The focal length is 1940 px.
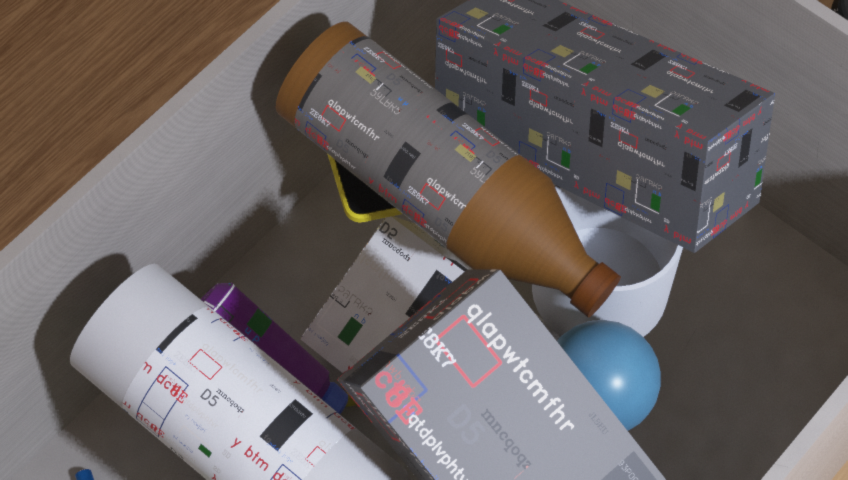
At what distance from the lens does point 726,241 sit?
1.316 meters

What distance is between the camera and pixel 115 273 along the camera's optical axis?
1.165 meters

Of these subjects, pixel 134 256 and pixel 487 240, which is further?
pixel 134 256

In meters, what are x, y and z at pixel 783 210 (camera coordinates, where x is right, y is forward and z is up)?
(0.243, 1.315, 0.020)

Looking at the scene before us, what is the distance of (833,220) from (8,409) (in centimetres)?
54.4

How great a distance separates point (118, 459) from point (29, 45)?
1138 mm

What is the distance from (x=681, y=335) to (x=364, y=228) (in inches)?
8.84

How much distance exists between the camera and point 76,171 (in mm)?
2191

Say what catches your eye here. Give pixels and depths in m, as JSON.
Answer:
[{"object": "bottle", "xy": [438, 166], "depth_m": 1.097}]

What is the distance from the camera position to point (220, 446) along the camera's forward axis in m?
1.069

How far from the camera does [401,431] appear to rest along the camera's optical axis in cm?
100.9

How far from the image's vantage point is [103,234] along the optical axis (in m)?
1.122

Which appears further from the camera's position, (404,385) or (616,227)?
(616,227)

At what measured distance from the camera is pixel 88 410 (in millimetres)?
1247

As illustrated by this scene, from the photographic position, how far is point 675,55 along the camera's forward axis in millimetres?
1123

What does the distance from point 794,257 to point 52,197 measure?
109.2cm

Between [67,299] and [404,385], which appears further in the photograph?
[67,299]

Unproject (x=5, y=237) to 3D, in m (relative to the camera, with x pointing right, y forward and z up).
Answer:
(-0.463, 2.148, 0.003)
